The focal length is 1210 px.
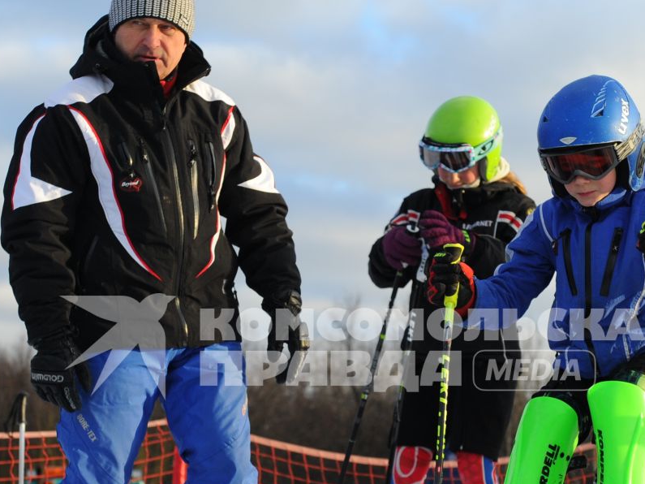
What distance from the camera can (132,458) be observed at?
3.65 metres

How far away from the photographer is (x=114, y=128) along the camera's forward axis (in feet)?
12.4

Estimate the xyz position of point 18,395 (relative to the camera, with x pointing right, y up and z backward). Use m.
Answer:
(-1.78, -0.90, -7.11)

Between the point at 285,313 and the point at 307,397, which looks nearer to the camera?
the point at 285,313

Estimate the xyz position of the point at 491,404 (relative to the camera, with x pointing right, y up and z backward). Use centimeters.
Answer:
(73, -70, -517)

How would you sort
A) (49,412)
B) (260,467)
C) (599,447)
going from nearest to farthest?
(599,447) → (260,467) → (49,412)

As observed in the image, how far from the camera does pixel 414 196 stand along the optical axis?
5.64 m

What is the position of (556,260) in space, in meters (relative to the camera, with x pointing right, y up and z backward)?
(0.75, -0.06, -3.88)

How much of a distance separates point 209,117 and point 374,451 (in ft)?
79.9

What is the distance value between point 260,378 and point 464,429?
98 centimetres

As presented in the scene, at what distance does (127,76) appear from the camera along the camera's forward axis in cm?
384

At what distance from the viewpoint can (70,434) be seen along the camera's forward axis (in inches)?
142

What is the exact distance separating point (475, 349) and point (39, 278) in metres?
2.27

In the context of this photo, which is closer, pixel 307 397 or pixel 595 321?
pixel 595 321

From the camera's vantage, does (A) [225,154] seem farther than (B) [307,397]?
No

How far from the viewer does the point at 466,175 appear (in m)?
5.37

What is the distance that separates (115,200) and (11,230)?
318mm

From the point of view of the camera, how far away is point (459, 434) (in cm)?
514

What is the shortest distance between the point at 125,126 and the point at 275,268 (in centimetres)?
70

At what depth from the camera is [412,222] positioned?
5431 millimetres

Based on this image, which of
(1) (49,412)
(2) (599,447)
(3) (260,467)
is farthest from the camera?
(1) (49,412)

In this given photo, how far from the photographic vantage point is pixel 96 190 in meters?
3.75

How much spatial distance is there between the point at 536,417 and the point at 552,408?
5 centimetres
